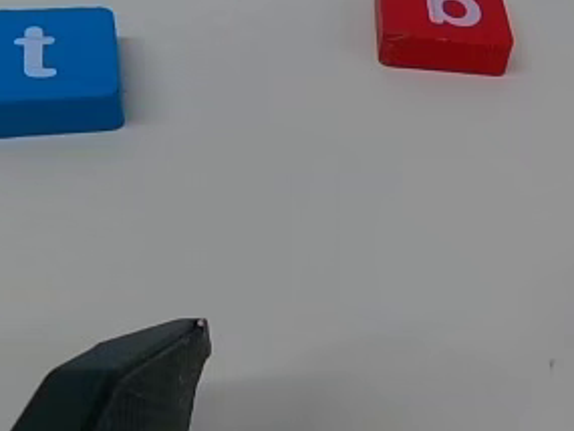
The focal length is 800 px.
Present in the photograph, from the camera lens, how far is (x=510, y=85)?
0.205 meters

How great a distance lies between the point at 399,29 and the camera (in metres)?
0.194

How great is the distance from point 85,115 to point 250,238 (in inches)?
1.72

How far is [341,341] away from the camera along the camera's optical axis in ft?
0.472

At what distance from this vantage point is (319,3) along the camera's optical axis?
22.3cm

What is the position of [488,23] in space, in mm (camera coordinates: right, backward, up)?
(51, -199, 49)

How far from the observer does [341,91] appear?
7.74 inches

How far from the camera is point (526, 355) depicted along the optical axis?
145 mm

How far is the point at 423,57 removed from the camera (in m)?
0.198

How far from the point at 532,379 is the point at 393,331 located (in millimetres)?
27

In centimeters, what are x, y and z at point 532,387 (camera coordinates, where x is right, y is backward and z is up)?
(4.5, -14.0, -3.1)

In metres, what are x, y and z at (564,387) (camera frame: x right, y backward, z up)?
(0.051, -0.140, -0.032)

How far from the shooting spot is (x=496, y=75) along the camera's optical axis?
0.664 feet

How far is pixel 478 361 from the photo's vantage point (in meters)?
0.143
